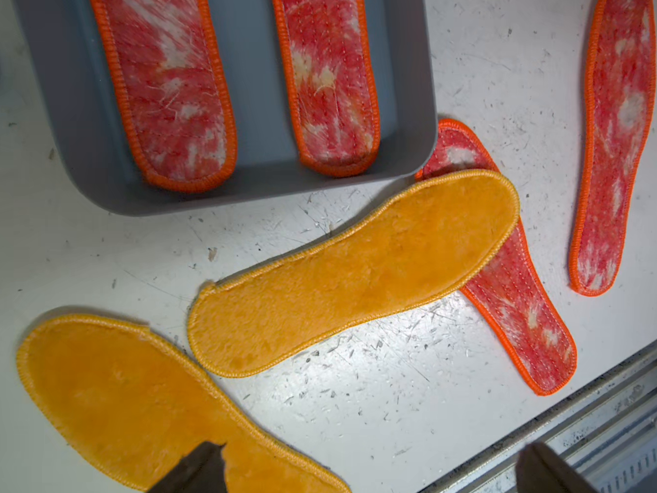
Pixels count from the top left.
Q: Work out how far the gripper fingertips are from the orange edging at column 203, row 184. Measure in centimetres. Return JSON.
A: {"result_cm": 16.8}
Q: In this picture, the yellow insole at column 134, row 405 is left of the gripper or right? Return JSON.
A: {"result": "left"}
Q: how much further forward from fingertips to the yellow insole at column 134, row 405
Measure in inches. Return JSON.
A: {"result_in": 3.2}
